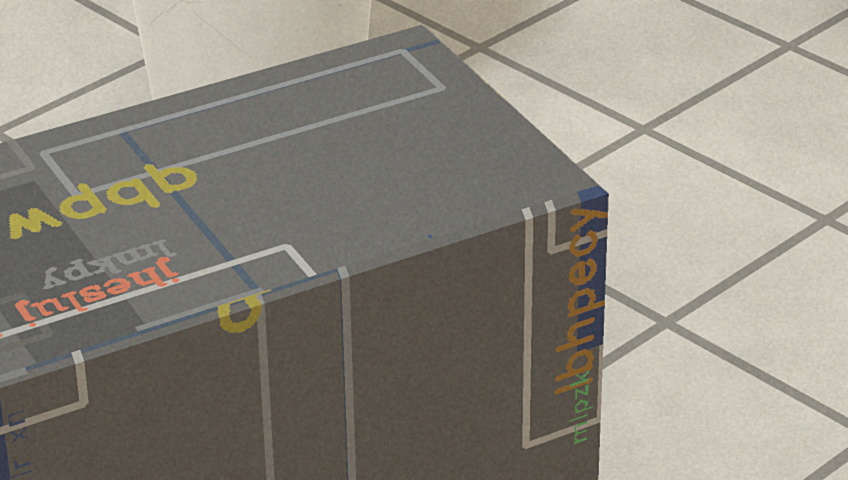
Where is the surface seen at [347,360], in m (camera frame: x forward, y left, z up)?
(0.255, 0.008, -0.012)

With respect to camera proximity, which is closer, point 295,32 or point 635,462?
point 635,462

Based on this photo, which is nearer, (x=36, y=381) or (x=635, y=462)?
(x=36, y=381)

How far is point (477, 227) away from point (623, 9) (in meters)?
0.388

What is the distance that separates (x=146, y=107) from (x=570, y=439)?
2.25 inches

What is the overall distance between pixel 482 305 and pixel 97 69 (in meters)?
0.368

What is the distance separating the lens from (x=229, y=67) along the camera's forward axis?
56.8 cm

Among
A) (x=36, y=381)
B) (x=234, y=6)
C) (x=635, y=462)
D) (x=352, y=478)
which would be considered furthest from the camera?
(x=234, y=6)

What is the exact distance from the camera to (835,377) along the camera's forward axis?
0.515 metres

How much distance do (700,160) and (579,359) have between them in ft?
1.030

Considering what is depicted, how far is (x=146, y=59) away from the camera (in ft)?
1.923

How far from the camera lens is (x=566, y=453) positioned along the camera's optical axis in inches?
10.92

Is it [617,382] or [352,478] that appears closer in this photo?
[352,478]

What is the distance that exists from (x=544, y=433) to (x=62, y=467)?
5.6 centimetres

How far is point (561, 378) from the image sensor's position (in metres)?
0.271

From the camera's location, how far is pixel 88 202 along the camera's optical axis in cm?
25.9

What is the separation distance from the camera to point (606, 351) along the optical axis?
0.523 metres

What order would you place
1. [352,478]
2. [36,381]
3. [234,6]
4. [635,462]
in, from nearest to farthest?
[36,381]
[352,478]
[635,462]
[234,6]

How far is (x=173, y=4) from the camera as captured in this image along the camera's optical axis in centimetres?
56.2

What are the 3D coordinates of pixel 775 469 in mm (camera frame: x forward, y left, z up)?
(492, -67, -43)

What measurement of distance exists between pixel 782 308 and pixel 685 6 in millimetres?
126

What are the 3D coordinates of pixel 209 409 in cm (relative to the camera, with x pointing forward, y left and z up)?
(24.9, 2.1, -1.6)

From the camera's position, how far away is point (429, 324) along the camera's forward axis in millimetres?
258
